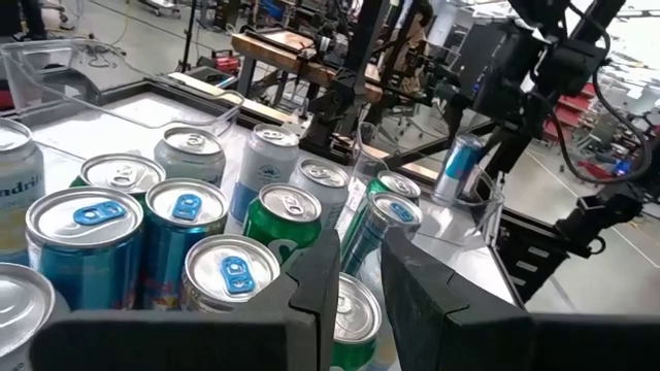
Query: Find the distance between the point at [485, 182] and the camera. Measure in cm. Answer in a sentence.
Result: The z-distance from the camera to the point at [485, 182] is 66.7 centimeters.
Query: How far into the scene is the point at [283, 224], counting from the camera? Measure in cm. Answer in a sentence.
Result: The scene depth at the point at [283, 224] is 26.9 centimeters.
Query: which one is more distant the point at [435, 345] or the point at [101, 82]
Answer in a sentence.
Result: Comparing the point at [435, 345] with the point at [101, 82], the object at greater depth is the point at [101, 82].
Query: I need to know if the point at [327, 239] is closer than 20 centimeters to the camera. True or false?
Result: True
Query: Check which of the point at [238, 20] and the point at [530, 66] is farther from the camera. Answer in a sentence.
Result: Between the point at [238, 20] and the point at [530, 66], the object deeper in the scene is the point at [238, 20].
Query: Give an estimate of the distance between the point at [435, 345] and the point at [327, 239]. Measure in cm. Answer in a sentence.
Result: distance from the point at [435, 345] to the point at [327, 239] is roughly 4.3 centimeters
